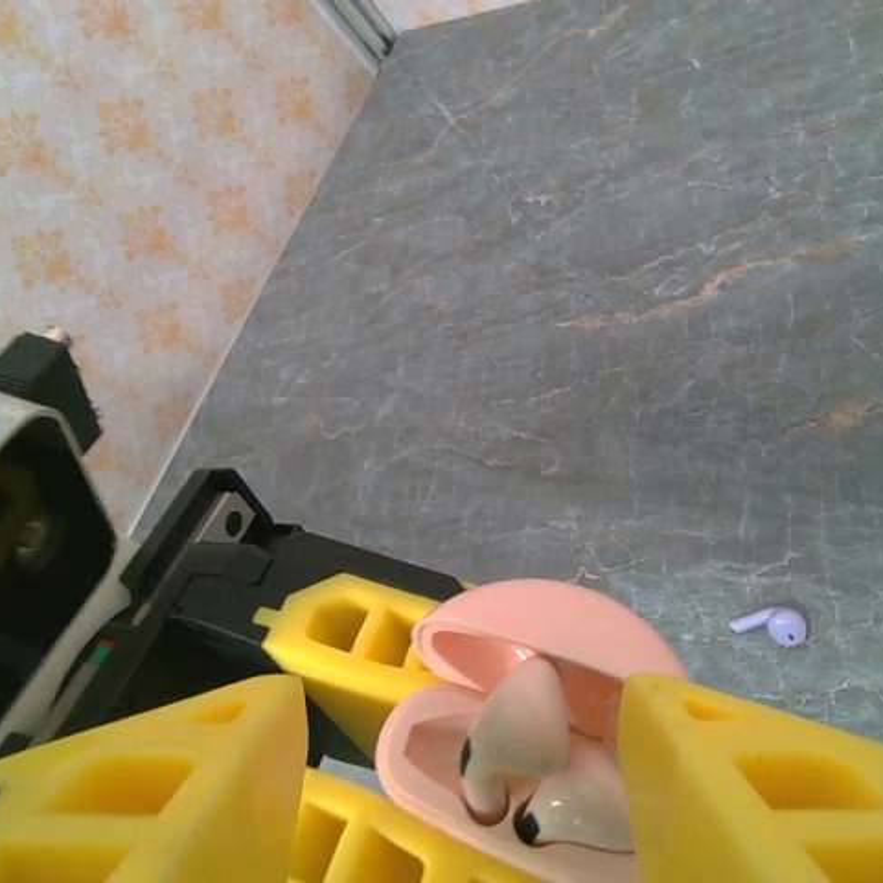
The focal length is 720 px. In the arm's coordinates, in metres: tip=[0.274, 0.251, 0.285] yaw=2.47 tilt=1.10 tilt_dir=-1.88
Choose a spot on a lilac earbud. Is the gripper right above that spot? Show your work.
Lilac earbud: pixel (773, 624)
Where the gripper would land: (506, 717)
Gap right in the picture: about -0.009 m (measured parallel to the ground, though from here the point appears right of the landing spot)
Gap up in the picture: about 0.072 m
Picture right, in the arm's axes = (cos(yaw), sin(yaw)) = (cos(2.47), sin(2.47)) = (-0.783, 0.622)
Picture up, in the arm's axes = (-sin(yaw), cos(yaw)) = (-0.622, -0.783)
Move = gap right * picture right + gap up * picture up = -0.009 * (-0.783, 0.622) + 0.072 * (-0.622, -0.783) = (-0.038, -0.062) m
Target = tip + move = (0.274, 0.251) + (-0.038, -0.062) = (0.236, 0.189) m
Length of the move = sqrt((-0.038)^2 + (-0.062)^2) = 0.073 m
Lined up (within 0.02 m)? 0.073 >= 0.02, so no
